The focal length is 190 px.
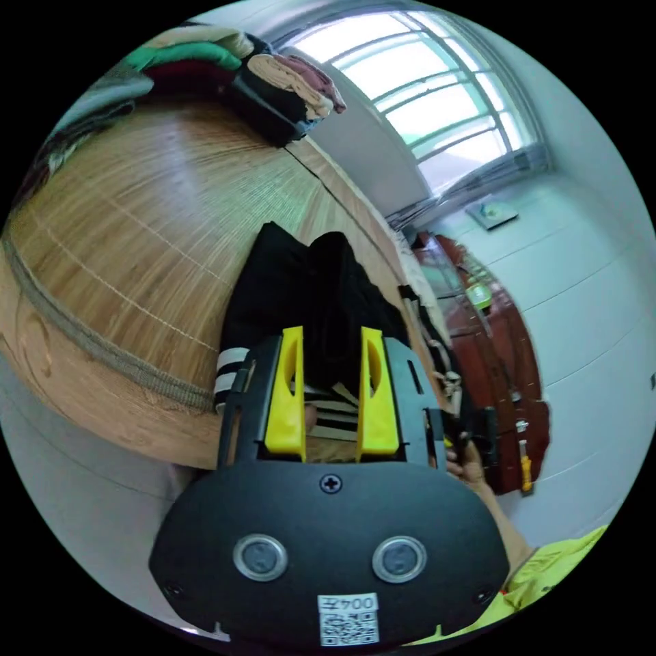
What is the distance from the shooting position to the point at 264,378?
83mm

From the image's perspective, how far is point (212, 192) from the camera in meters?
0.166

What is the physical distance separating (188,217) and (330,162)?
1.158 m

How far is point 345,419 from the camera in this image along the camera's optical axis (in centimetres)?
17.8

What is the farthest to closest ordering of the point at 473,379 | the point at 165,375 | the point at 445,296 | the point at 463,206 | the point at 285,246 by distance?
the point at 463,206 > the point at 445,296 > the point at 473,379 > the point at 285,246 > the point at 165,375

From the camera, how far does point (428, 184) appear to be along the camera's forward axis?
1.535 metres

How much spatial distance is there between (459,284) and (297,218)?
4.261 feet

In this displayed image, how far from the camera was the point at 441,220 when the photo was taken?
173.8 centimetres

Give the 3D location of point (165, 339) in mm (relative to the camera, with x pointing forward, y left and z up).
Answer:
(98, 108, -4)

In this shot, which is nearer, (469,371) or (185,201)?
(185,201)

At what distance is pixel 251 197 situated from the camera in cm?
22.3

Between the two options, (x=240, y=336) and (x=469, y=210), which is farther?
(x=469, y=210)

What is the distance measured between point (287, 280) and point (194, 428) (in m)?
0.156

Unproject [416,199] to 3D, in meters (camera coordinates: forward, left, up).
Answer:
(1.646, -0.908, 1.434)

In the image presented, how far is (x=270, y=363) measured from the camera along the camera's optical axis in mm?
91

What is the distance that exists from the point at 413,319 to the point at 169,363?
699mm

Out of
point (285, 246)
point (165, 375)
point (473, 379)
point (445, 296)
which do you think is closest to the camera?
point (165, 375)

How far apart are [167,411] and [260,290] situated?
4.74 inches

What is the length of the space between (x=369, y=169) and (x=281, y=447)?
2.086 m

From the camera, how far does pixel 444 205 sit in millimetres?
1608

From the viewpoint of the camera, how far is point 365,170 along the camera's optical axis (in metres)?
1.392

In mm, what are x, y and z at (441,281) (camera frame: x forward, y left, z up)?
(1236, -794, 381)

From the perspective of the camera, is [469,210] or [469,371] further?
[469,210]
